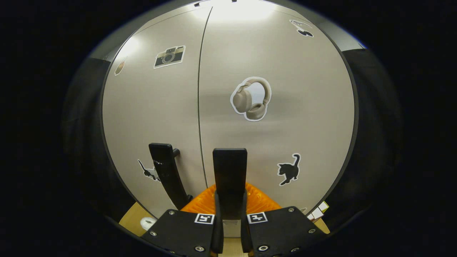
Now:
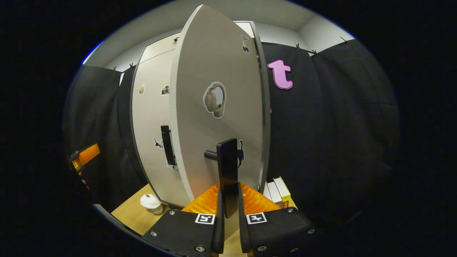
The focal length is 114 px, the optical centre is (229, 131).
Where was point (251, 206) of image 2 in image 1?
on the gripper
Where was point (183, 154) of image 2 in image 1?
moved
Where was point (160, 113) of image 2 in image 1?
[147, 108]
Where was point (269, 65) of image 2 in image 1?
hidden
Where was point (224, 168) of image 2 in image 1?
on the gripper
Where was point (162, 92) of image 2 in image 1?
[159, 60]
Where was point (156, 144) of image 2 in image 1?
[146, 173]
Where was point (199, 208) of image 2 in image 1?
on the gripper
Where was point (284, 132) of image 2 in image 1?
hidden
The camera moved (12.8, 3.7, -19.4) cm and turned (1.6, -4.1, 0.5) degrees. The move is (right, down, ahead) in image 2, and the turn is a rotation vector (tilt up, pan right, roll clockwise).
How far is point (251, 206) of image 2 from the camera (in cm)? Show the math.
Same point in image 1: it moves with the camera, so can't triangulate
Estimated depth ≈ 8.4 cm
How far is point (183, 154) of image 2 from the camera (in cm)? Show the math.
Same point in image 1: it moved, so can't triangulate
Estimated depth ≈ 12.3 cm
